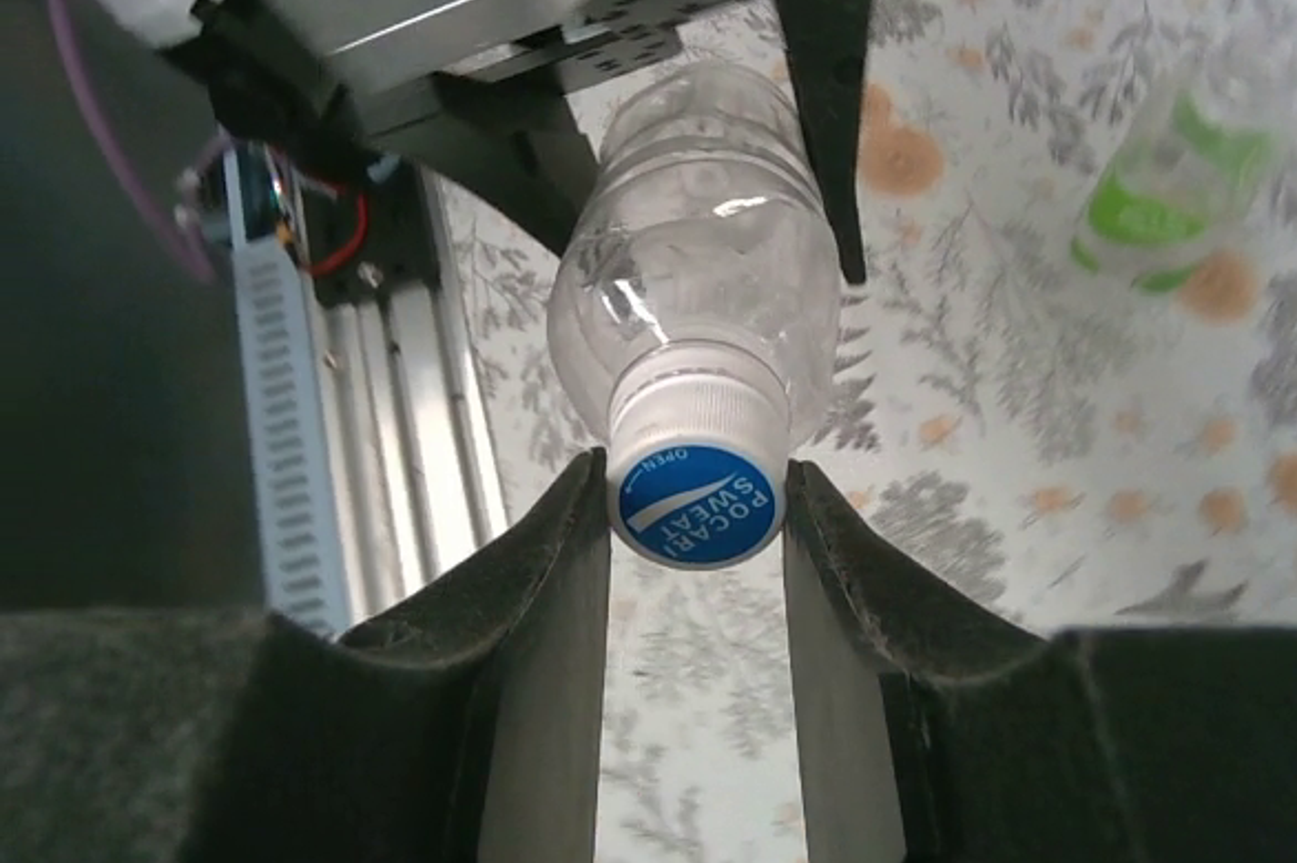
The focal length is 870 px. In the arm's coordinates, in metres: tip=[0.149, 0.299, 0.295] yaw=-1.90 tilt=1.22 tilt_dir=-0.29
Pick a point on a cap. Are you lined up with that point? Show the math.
Cap: at (698, 503)
Where the gripper would land if lowered straight down: (702, 475)
Gap right in the image ~ 0.003 m
Gap up in the image ~ -0.011 m
Image right, in the arm's axes = (cos(yaw), sin(yaw)) = (cos(-1.90), sin(-1.90)) = (-0.323, -0.946)
Image up, in the arm's axes = (-sin(yaw), cos(yaw)) = (0.946, -0.323)
Move = gap right * image right + gap up * image up = 0.003 * (-0.323, -0.946) + (-0.011) * (0.946, -0.323) = (-0.011, 0.001) m
Goal = tip + move = (0.149, 0.299) + (-0.011, 0.001) = (0.138, 0.300) m
Distance to move = sqrt((-0.011)**2 + 0.001**2) = 0.011 m
Lined up (within 0.02 m)? 0.011 < 0.02, so yes
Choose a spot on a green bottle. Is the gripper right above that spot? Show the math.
Green bottle: at (1174, 193)
Where the gripper would land if lowered straight down: (702, 475)
Gap right in the image ~ 0.170 m
Gap up in the image ~ 0.152 m
Image right, in the arm's axes = (cos(yaw), sin(yaw)) = (cos(-1.90), sin(-1.90)) = (-0.323, -0.946)
Image up, in the arm's axes = (-sin(yaw), cos(yaw)) = (0.946, -0.323)
Move = gap right * image right + gap up * image up = 0.170 * (-0.323, -0.946) + 0.152 * (0.946, -0.323) = (0.089, -0.210) m
Goal = tip + move = (0.149, 0.299) + (0.089, -0.210) = (0.238, 0.089) m
Distance to move = sqrt(0.089**2 + (-0.210)**2) = 0.228 m
Lined up (within 0.02 m)? 0.228 >= 0.02, so no
